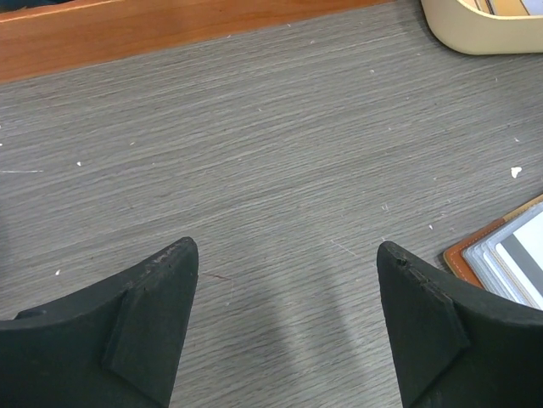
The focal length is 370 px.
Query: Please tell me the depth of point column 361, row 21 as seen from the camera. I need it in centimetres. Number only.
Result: 30.2
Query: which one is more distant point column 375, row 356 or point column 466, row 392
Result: point column 375, row 356
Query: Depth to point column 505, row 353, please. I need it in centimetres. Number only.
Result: 5.8
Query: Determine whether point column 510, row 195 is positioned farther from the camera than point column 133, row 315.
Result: Yep
